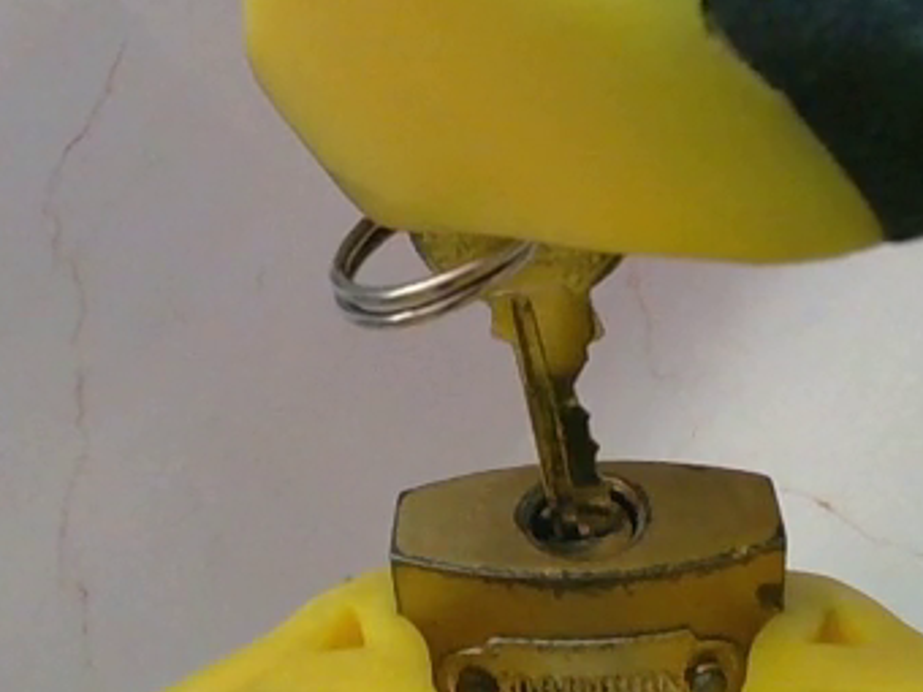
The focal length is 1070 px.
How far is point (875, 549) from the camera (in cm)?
22.6
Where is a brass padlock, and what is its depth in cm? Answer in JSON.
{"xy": [587, 658], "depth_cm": 7.9}
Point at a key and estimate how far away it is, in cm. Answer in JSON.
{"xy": [544, 313], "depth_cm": 7.9}
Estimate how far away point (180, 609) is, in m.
0.264
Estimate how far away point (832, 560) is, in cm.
22.7
